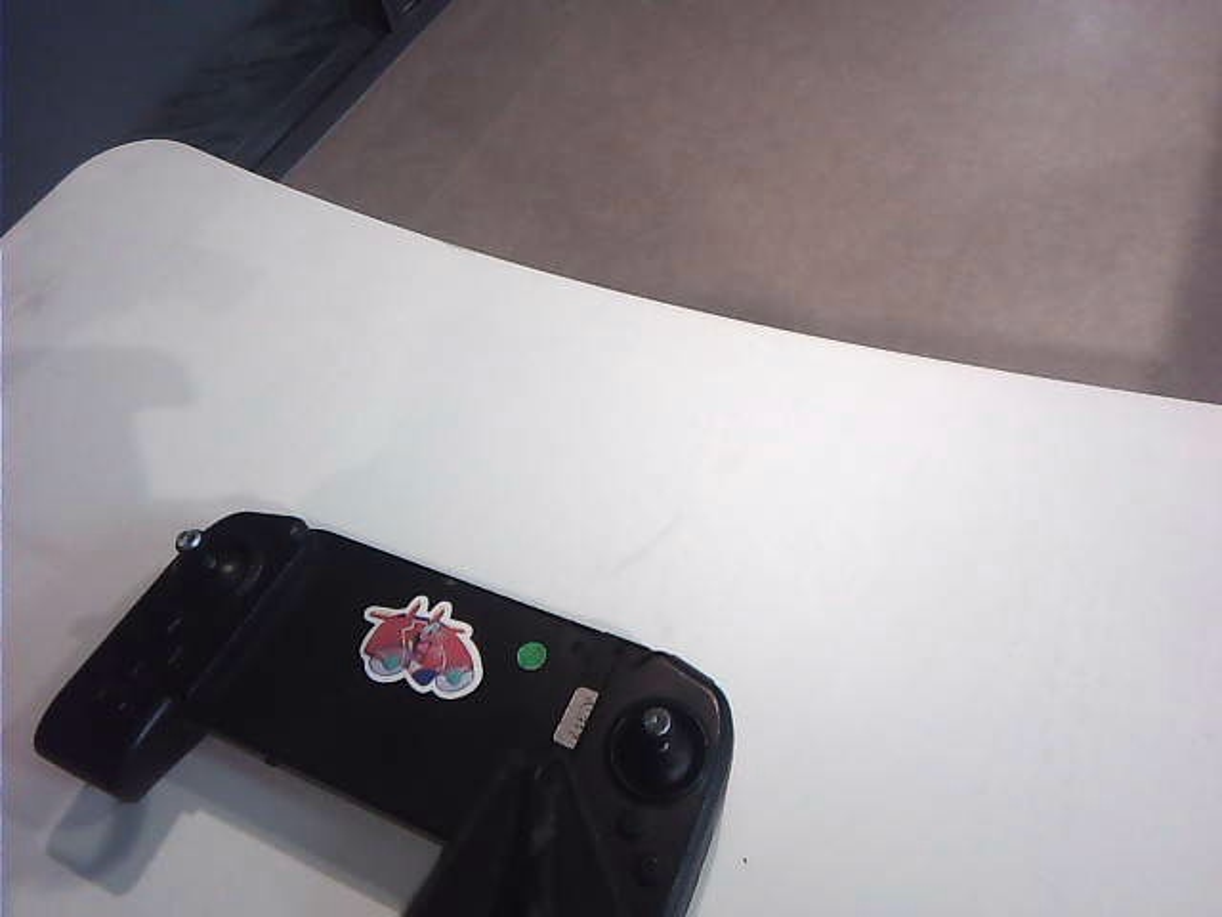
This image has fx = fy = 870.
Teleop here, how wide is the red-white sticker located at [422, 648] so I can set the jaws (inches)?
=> My estimate is 1.2in.
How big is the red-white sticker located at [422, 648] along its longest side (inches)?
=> Estimated 1.7in.
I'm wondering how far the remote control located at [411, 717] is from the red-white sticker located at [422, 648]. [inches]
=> Close to 0.9in.
